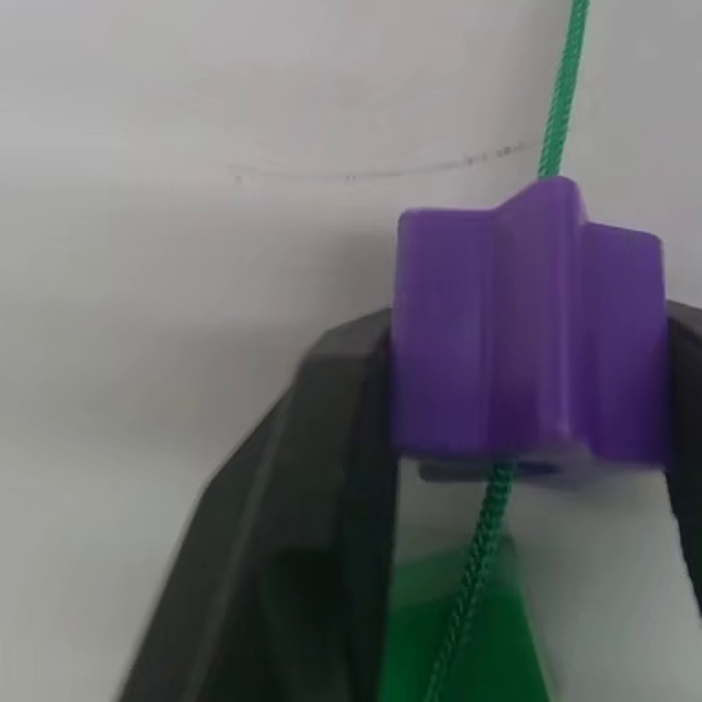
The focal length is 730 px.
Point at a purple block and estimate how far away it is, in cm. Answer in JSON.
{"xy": [530, 319], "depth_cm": 7.5}
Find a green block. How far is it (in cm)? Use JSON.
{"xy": [499, 668], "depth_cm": 8.5}
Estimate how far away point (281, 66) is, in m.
0.120
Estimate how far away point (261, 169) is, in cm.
11.7
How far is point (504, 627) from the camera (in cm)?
8.7
